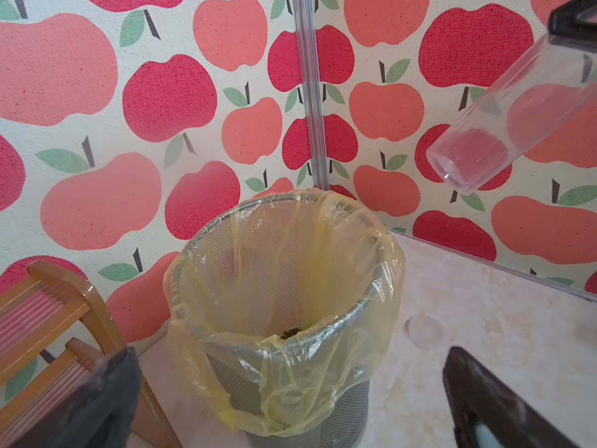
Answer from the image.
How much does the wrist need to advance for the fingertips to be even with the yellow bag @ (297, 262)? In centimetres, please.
31.3 centimetres.
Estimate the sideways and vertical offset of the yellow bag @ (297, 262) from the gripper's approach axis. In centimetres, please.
0.6 centimetres right, 22.4 centimetres down.
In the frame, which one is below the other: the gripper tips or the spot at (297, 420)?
The spot at (297, 420).
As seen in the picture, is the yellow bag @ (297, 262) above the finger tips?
Yes.
